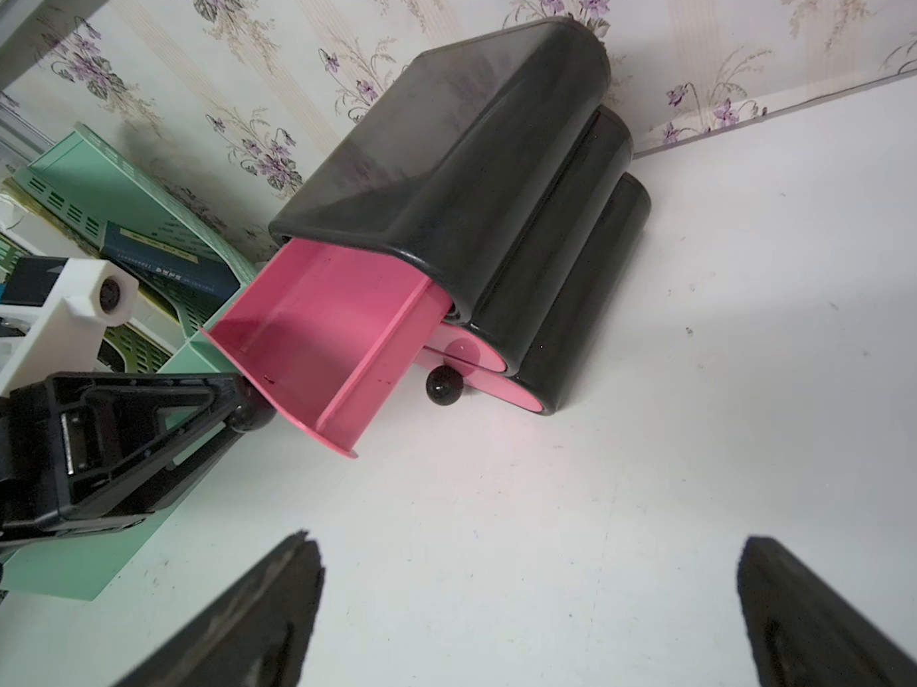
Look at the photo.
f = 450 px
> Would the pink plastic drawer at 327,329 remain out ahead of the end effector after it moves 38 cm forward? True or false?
False
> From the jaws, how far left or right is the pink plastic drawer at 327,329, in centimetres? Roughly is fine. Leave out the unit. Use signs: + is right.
-13
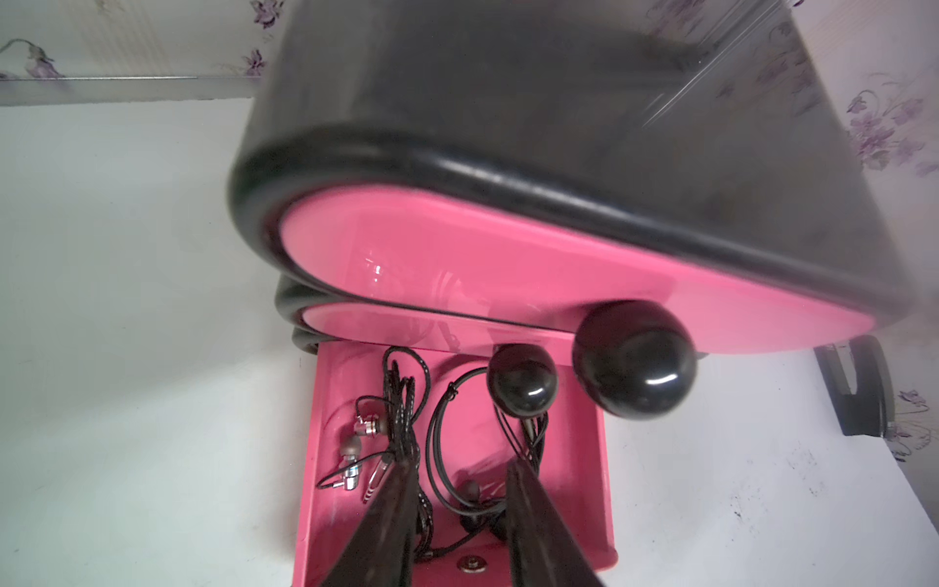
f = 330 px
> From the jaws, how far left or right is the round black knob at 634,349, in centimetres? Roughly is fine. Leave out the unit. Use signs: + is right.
+4
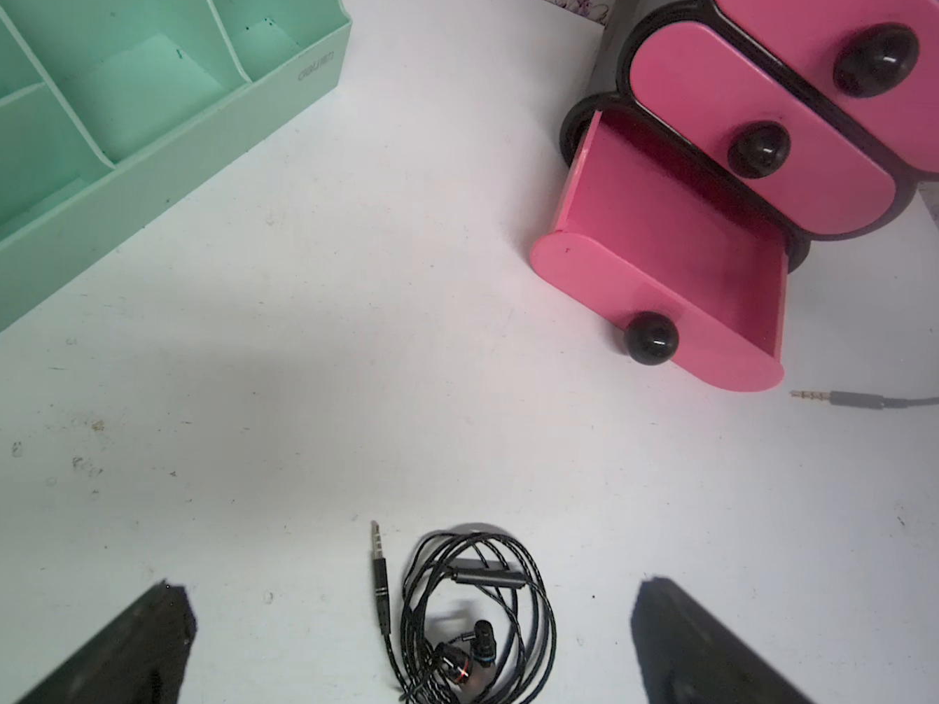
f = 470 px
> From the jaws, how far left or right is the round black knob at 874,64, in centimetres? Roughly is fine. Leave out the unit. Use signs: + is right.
+21
